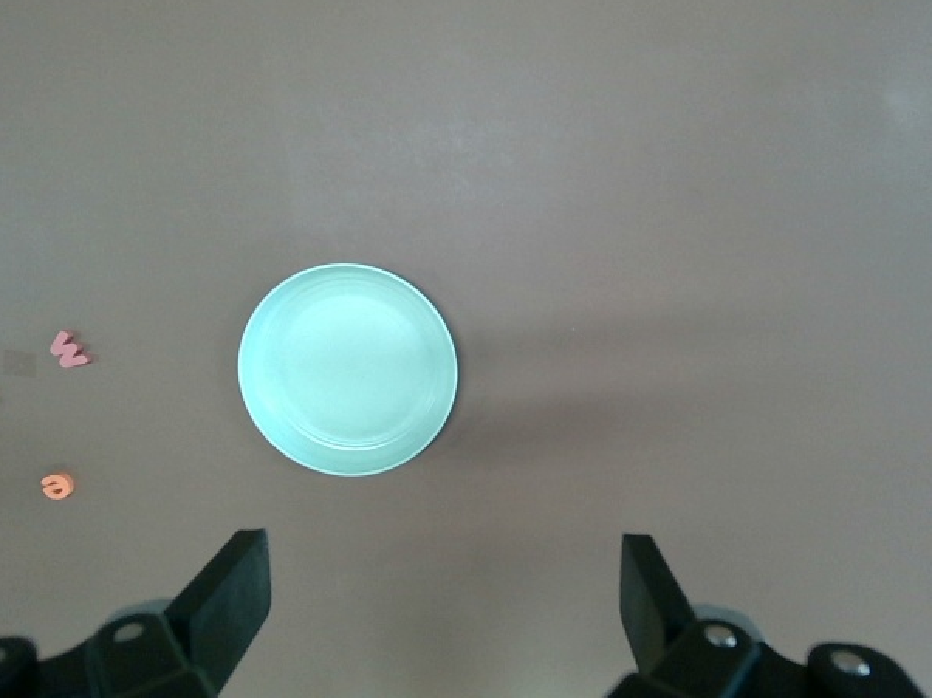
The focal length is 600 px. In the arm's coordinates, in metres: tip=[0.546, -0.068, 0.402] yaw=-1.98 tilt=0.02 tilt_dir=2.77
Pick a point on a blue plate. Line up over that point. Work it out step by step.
Blue plate: at (347, 353)
Spot straight below the gripper: (474, 336)
Gap right in the image ≈ -0.119 m
Gap up in the image ≈ -0.015 m
Image right, in the arm's axes = (cos(yaw), sin(yaw)) = (cos(-1.98), sin(-1.98)) = (-0.398, -0.917)
Image up, in the arm's axes = (-sin(yaw), cos(yaw)) = (0.917, -0.398)
Move = gap right * image right + gap up * image up = -0.119 * (-0.398, -0.917) + (-0.015) * (0.917, -0.398) = (0.034, 0.115) m
New position = tip + move = (0.546, -0.068) + (0.034, 0.115) = (0.580, 0.047) m
Distance to move = sqrt(0.034^2 + 0.115^2) = 0.120 m
Already lined up (within 0.02 m)? 0.120 >= 0.02, so no
